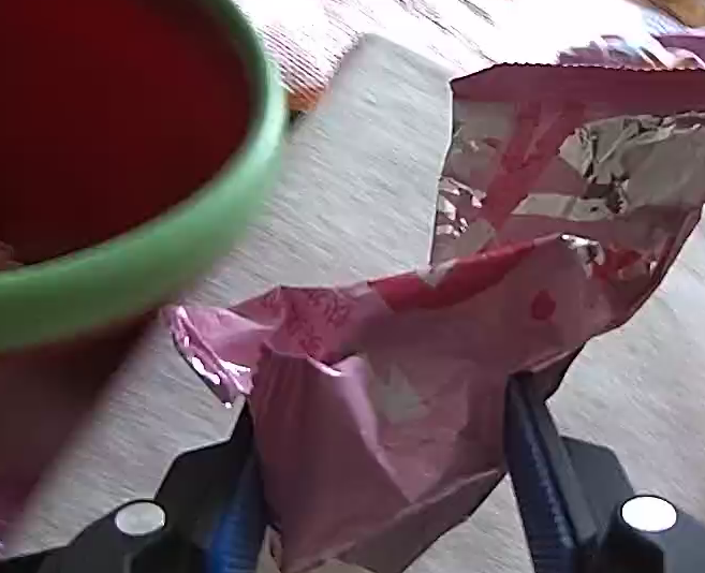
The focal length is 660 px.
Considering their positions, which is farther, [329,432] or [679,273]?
[679,273]

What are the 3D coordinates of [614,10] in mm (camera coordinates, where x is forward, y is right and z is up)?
(1378, 616, 648)

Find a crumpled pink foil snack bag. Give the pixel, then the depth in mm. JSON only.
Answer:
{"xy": [455, 337], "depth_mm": 114}

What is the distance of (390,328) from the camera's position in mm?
112

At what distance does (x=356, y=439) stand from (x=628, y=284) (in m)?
0.066

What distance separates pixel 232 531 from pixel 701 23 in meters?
1.807

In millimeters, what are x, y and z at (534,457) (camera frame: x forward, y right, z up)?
(93, 26, -26)

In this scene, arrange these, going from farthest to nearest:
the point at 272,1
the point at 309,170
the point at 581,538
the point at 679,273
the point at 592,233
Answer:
the point at 272,1 > the point at 679,273 > the point at 309,170 > the point at 592,233 > the point at 581,538

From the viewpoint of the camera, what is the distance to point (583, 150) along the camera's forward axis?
14.1cm

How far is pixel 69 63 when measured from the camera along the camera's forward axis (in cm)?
32.7

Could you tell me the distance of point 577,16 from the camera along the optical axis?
4.219 ft

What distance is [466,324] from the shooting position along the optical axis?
0.377ft

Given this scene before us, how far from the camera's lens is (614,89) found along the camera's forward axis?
0.139 m

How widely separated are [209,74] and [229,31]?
2.5 cm

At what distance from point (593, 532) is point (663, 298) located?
287 mm

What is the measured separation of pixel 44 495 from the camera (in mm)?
187

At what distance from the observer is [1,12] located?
0.294m

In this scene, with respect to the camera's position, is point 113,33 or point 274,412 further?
point 113,33
